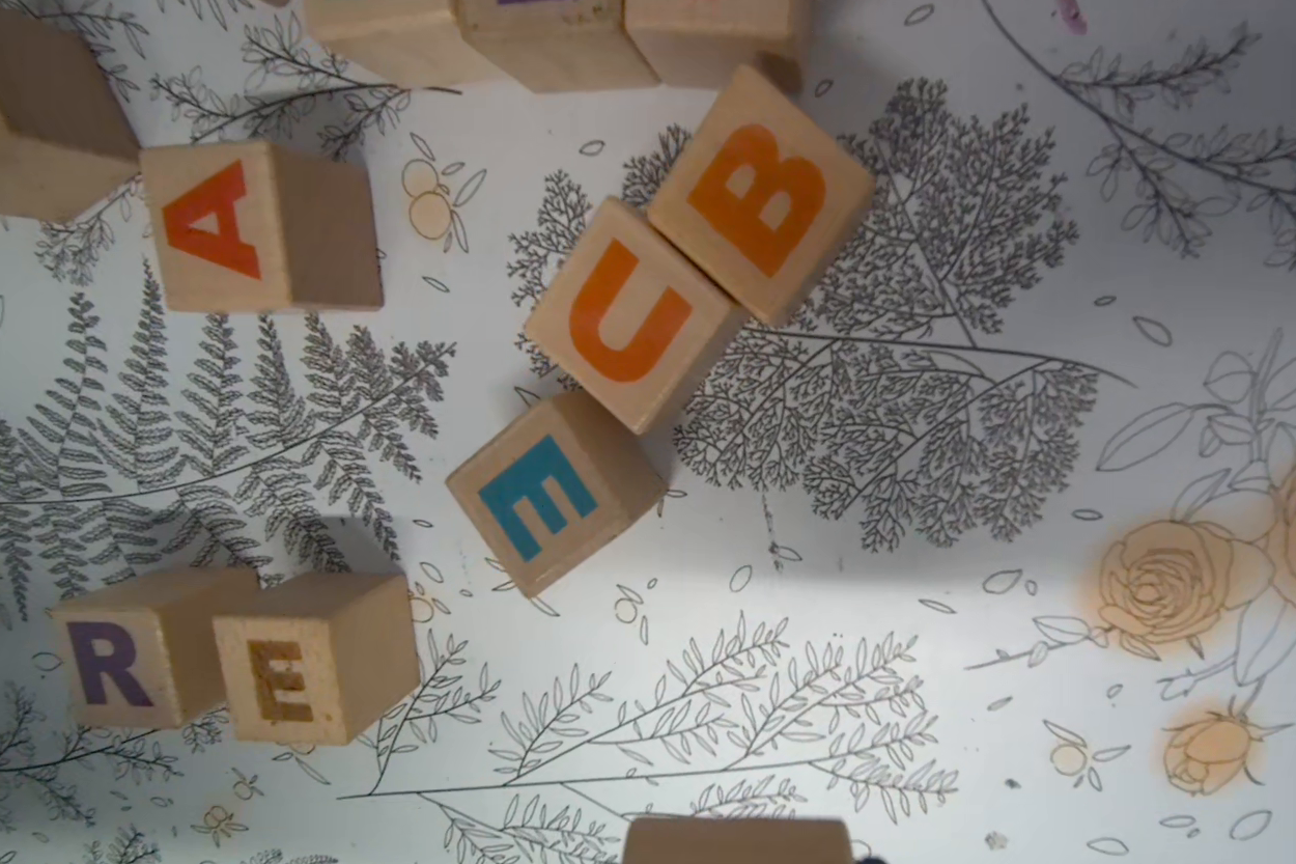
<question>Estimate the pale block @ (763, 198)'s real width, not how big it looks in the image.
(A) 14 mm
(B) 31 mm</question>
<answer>(B) 31 mm</answer>
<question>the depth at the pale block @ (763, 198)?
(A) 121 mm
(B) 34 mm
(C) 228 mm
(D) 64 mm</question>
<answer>(A) 121 mm</answer>
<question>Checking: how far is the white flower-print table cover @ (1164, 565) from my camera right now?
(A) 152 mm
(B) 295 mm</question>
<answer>(A) 152 mm</answer>
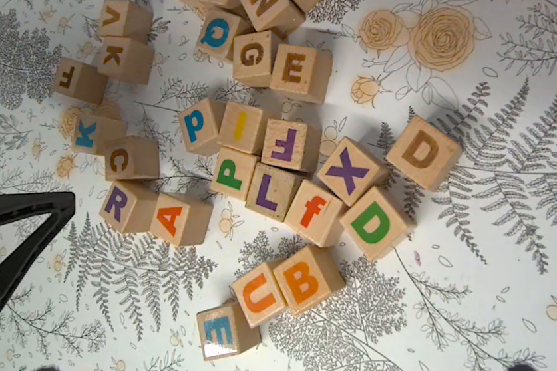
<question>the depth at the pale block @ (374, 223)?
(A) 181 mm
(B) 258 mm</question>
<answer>(B) 258 mm</answer>
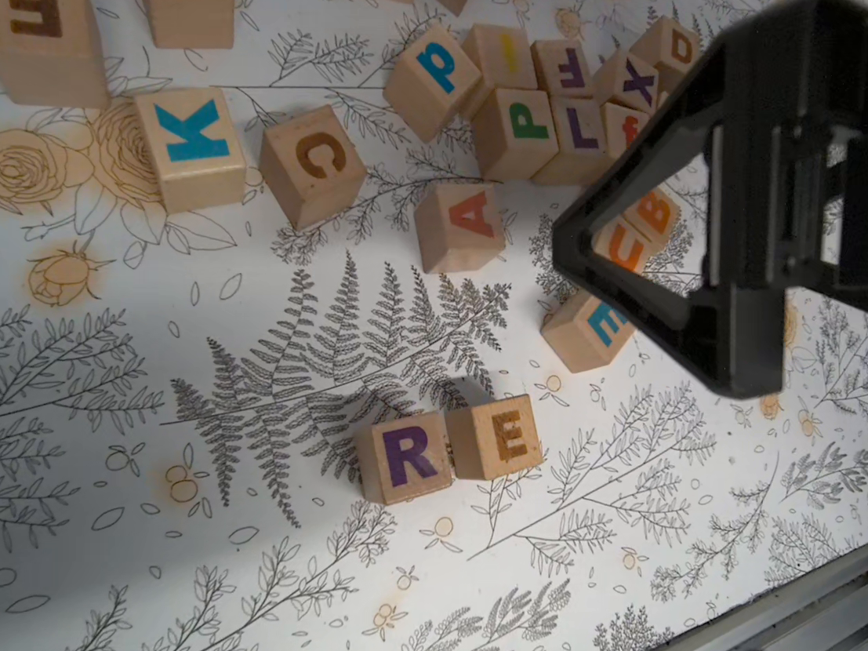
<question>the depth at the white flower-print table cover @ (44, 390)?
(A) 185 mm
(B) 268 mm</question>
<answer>(A) 185 mm</answer>
